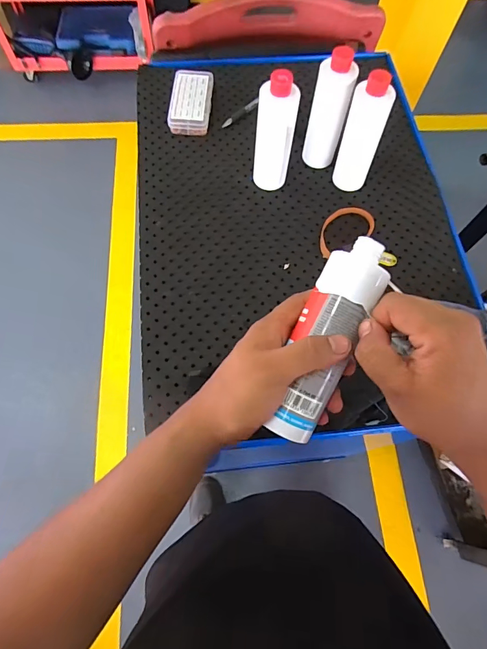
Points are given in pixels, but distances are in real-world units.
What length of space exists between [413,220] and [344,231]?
112mm

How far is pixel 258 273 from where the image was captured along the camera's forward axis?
55.8 cm

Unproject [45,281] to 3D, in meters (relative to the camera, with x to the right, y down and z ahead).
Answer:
(-1.002, -0.220, 1.991)

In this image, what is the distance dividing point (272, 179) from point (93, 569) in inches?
20.77

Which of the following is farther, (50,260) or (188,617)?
(50,260)

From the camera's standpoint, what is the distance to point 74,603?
27.3 cm

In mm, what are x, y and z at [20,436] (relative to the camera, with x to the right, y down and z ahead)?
(-1068, 537, 1882)

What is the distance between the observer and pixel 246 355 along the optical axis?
286 millimetres

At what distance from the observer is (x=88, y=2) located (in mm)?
1794

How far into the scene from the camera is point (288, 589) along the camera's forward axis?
394 mm

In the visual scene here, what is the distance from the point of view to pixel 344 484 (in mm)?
1373

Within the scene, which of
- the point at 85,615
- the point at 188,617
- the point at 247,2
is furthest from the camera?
the point at 247,2

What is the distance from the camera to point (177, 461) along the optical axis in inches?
11.24

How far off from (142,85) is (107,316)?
1006 mm

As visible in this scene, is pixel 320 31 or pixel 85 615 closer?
pixel 85 615

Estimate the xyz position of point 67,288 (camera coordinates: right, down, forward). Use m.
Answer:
(-0.870, -0.179, 1.938)

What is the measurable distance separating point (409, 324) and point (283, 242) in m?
0.341

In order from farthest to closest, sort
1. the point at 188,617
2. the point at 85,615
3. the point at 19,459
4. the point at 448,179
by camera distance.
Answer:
1. the point at 19,459
2. the point at 448,179
3. the point at 188,617
4. the point at 85,615

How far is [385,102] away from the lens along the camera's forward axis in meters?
0.499

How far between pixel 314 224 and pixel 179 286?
0.227 meters

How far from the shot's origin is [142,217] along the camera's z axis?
0.599 metres

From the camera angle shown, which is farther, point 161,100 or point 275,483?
point 275,483

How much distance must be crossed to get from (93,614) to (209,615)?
0.422 ft
